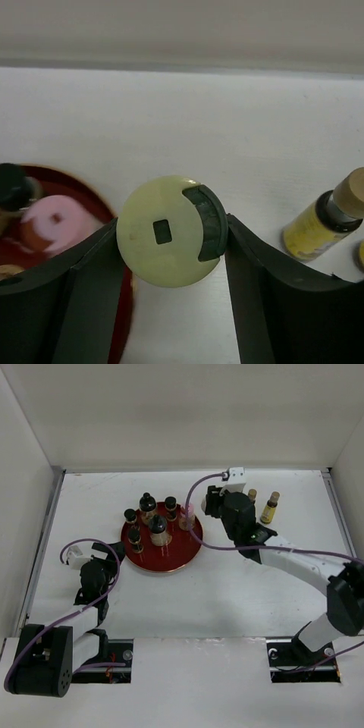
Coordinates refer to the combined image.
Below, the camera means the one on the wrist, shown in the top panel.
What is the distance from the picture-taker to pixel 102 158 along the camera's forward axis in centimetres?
37.5

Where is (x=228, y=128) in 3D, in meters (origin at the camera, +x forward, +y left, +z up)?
(0.386, -0.059, 0.069)

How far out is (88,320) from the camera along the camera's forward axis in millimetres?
87

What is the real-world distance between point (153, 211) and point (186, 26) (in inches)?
13.96

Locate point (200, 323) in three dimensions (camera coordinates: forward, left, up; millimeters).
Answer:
(291, -18, -139)

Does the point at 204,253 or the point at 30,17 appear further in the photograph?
the point at 30,17

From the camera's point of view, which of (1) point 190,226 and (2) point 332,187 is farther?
(2) point 332,187

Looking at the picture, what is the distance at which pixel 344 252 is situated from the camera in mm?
313

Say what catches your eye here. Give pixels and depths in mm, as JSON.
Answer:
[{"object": "pink cap", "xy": [55, 223], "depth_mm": 226}, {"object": "yellow bottle", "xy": [308, 231], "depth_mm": 242}, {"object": "cream cap", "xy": [162, 231], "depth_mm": 121}]

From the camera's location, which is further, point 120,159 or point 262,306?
point 120,159

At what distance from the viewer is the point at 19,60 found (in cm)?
45.6

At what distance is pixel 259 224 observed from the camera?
0.33m

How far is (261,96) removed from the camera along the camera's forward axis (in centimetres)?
40.6

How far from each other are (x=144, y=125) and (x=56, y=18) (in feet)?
0.66

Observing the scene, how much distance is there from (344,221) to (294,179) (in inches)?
5.66

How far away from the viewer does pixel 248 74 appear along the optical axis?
423 mm

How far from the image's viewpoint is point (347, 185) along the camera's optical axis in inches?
7.30

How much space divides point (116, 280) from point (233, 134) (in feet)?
0.96
